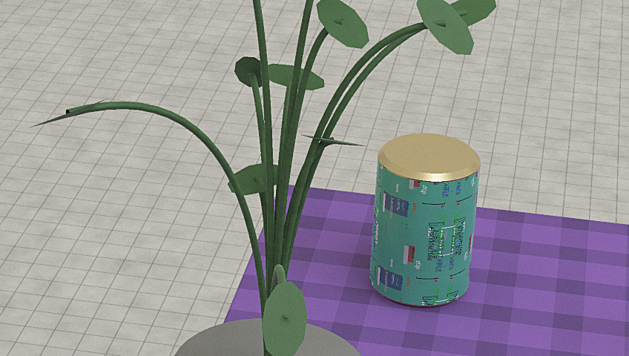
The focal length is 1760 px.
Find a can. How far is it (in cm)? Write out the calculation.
Pixel: (423, 219)
Endpoints: (416, 307), (431, 134)
Span in pixels = √((431 - 416)² + (307 - 134)²) = 174 px
True span ≈ 12.7 cm
Distance = focal length · true span / span in pixels = 1760 · 12.7 / 174 = 128.5 cm
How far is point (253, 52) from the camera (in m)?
3.921
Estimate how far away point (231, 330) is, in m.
1.051
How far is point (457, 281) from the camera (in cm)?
128.0
